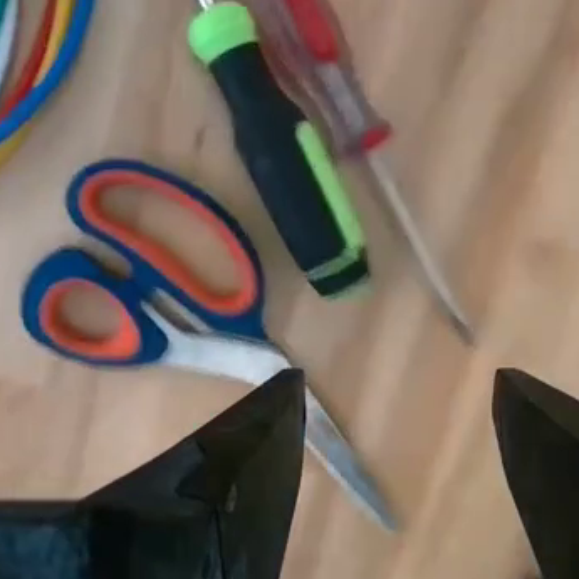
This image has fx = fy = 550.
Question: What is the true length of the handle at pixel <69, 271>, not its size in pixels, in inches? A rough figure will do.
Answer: 2 inches.

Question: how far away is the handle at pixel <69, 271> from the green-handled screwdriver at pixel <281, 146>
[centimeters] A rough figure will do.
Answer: 9 centimeters.

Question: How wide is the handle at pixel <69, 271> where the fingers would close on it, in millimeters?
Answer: 35 millimeters.

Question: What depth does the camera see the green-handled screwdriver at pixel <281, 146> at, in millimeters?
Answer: 189 millimeters.

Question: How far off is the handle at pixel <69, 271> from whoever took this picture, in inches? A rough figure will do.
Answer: 8 inches.

